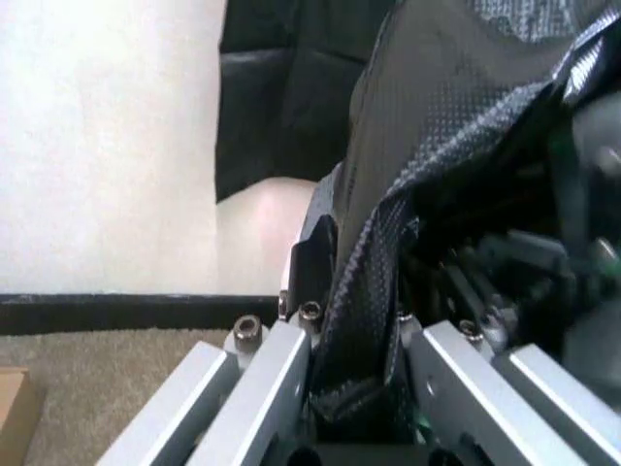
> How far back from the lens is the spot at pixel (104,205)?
Approximately 345 mm
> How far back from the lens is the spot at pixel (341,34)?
Approximately 307 mm
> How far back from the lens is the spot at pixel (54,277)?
Approximately 377 mm
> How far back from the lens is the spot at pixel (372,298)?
Approximately 79 mm
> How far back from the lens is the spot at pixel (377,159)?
Approximately 78 mm
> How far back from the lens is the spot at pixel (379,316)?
Approximately 81 mm
